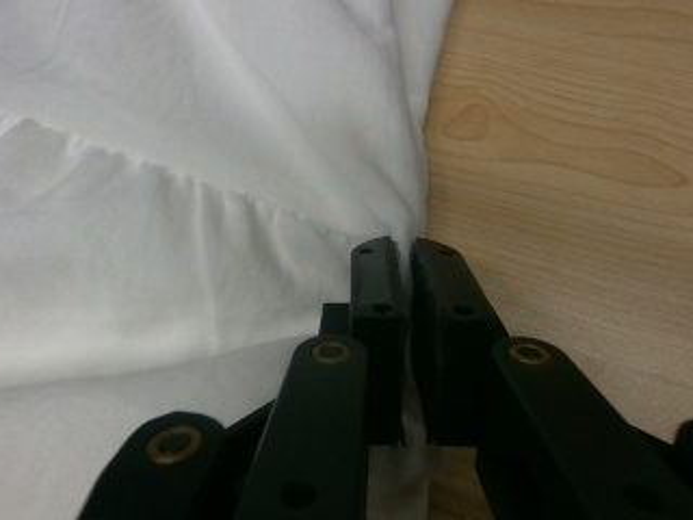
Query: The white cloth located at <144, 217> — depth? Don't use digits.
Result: five inches
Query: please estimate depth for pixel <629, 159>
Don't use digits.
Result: five inches
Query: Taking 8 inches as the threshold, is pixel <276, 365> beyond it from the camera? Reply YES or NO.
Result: NO
